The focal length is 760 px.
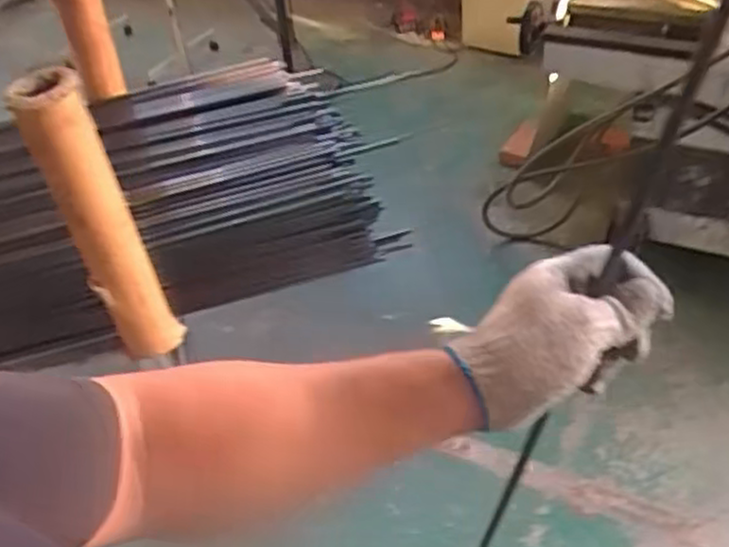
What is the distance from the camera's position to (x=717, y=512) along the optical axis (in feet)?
5.41

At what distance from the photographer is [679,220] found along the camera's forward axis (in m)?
2.08

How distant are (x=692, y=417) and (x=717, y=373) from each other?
6.92 inches

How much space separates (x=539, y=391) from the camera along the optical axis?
471 mm

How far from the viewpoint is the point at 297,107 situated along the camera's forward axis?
162.0cm

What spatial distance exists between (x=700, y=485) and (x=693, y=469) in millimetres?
41

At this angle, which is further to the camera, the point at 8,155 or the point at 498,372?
the point at 8,155

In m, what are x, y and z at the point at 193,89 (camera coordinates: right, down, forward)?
(-0.379, -0.408, 1.683)

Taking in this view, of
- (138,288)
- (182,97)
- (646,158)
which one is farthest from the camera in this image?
(646,158)

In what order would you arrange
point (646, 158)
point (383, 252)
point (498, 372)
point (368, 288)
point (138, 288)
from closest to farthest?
point (498, 372)
point (138, 288)
point (383, 252)
point (646, 158)
point (368, 288)

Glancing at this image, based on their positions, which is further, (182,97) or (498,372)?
(182,97)

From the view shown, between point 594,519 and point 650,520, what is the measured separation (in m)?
0.12

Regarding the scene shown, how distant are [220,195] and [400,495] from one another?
0.78m

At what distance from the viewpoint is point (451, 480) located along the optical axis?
5.561 ft

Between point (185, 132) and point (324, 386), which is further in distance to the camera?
point (185, 132)

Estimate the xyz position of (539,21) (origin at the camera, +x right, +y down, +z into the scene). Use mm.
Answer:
(505, -728, 2189)

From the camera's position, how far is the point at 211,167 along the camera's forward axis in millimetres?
1512

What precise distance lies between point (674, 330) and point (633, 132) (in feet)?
1.80

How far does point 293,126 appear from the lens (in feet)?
5.16

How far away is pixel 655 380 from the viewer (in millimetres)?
1917

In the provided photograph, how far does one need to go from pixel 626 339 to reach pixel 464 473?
1271 mm

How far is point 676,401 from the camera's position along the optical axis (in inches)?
73.51

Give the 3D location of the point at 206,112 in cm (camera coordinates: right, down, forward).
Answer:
(-33.2, -33.9, 159.6)
